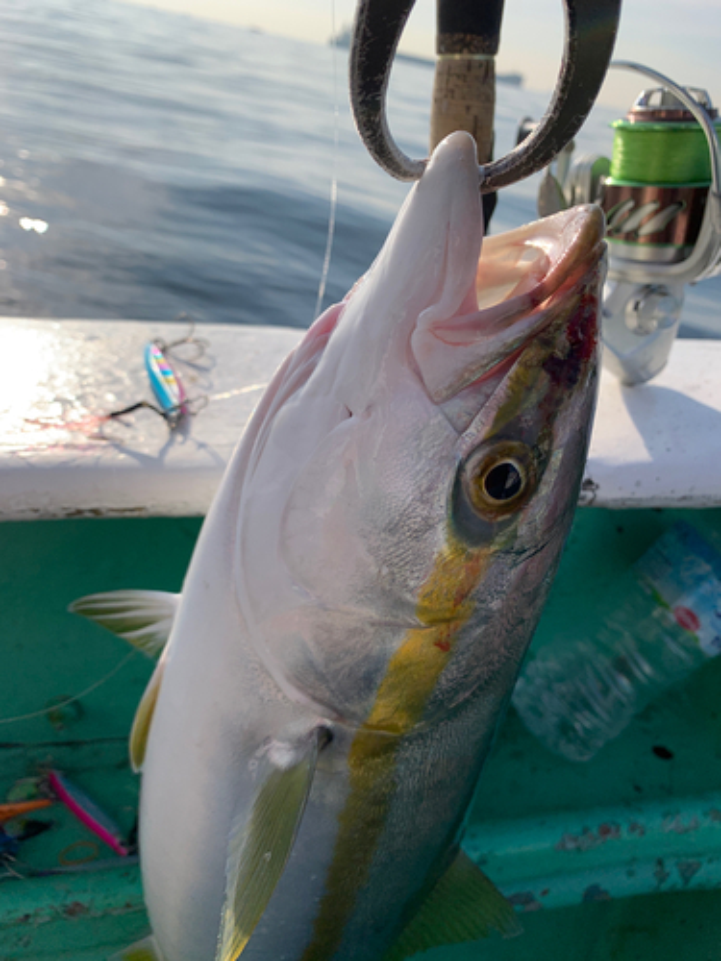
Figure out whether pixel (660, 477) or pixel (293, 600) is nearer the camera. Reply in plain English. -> Pixel (293, 600) is nearer.
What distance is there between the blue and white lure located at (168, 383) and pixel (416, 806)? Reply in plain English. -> Around 36.2 centimeters.
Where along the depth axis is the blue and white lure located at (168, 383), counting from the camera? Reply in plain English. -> The blue and white lure located at (168, 383) sits about 72.0 centimeters away.
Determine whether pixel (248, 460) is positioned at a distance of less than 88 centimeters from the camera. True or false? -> true
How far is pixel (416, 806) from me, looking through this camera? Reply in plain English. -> I'd say 48.0 centimeters.
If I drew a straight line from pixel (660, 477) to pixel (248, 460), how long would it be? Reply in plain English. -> That's roughly 34.8 centimeters.
